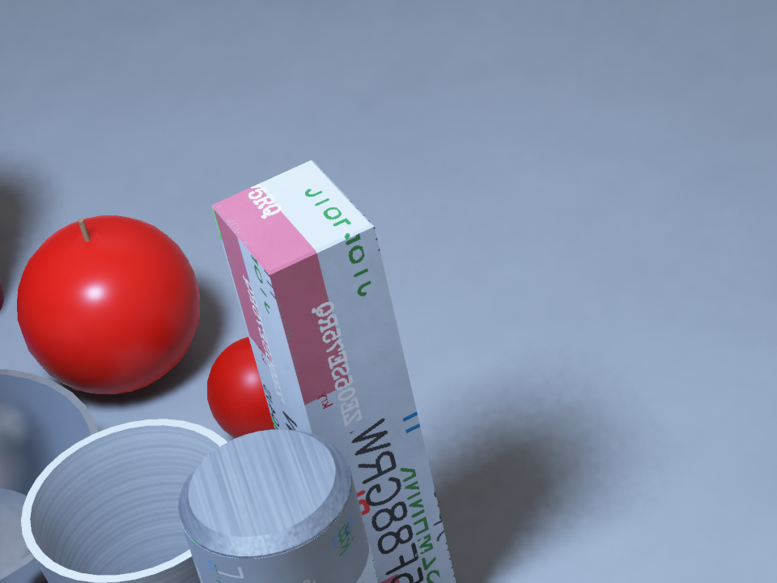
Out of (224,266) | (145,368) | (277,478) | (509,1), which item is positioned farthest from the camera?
(509,1)

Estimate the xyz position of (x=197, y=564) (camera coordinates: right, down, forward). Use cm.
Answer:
(-5.8, 8.2, 68.5)

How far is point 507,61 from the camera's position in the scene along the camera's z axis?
1.067 metres

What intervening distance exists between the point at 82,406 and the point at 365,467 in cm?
15.9

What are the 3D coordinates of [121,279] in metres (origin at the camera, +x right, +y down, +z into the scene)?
(-0.104, -0.005, 0.889)

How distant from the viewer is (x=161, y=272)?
2.946 ft

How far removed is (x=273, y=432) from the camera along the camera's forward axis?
697 mm

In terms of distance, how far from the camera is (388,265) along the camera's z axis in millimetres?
966

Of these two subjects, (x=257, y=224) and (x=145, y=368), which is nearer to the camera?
(x=257, y=224)

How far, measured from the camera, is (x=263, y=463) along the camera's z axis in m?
0.687

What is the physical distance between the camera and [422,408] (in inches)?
35.16

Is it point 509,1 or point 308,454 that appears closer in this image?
point 308,454

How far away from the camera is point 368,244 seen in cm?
70.0

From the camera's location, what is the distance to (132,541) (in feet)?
2.585

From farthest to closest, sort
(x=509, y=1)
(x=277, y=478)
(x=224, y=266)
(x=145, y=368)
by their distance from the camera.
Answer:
1. (x=509, y=1)
2. (x=224, y=266)
3. (x=145, y=368)
4. (x=277, y=478)

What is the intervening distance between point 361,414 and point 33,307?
21.1cm

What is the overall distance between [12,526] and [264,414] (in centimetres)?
10.6

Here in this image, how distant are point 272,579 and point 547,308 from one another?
0.937 feet

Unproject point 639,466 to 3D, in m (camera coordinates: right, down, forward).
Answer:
(0.093, 0.065, 0.848)

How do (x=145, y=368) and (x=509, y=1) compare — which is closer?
(x=145, y=368)

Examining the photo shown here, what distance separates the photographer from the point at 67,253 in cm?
89.9

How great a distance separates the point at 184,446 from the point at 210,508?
0.302ft

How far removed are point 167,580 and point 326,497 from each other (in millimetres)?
74
